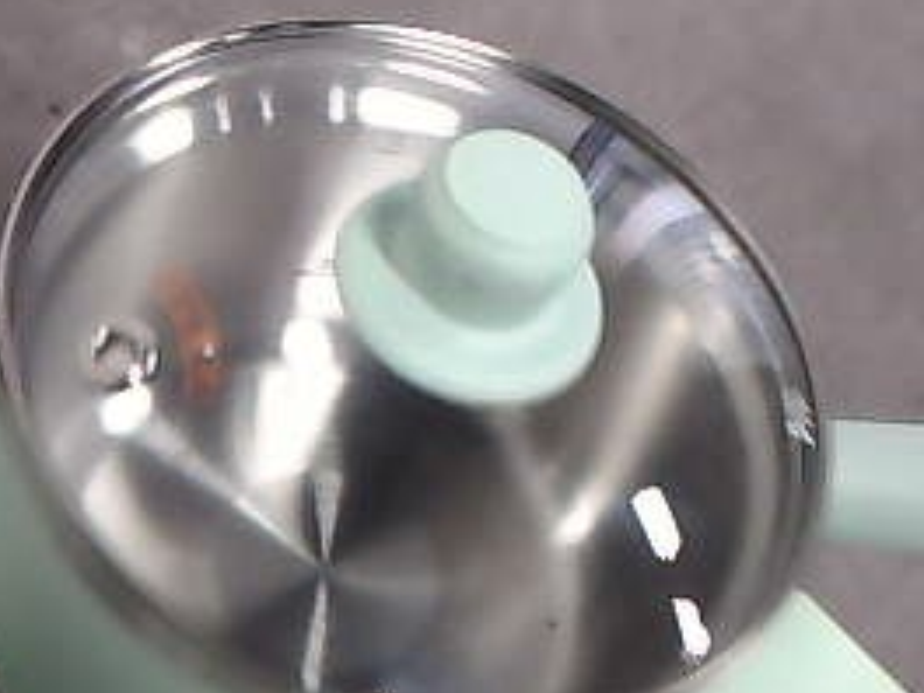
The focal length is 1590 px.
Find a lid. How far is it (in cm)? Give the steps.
Pixel: (488, 544)
Edge pixels: (0, 250), (810, 511)
Size in the image = √((810 − 0)² + (511 − 250)²) = 851 px
Actual size ≈ 15.4 cm
Depth = focal length × actual size / size in the image = 1590 × 15.4 / 851 = 28.8 cm
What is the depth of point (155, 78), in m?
0.302
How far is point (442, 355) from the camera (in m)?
0.267
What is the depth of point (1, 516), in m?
0.281
